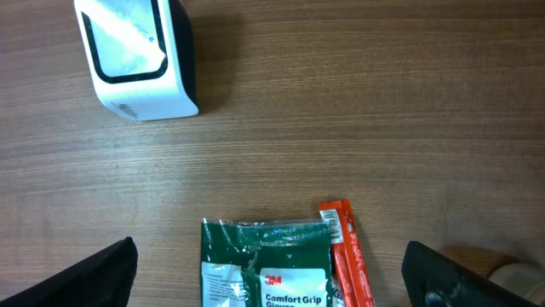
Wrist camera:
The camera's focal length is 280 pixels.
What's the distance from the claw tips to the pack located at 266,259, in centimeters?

about 17.8 cm

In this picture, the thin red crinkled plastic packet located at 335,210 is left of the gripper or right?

right

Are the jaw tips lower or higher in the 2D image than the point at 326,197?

lower

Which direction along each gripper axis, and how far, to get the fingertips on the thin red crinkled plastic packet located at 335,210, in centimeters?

6.4 cm right, then 9.2 cm down, then 15.1 cm forward

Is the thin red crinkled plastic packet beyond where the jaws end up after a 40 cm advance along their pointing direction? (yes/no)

no

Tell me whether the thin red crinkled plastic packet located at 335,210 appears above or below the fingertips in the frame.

above

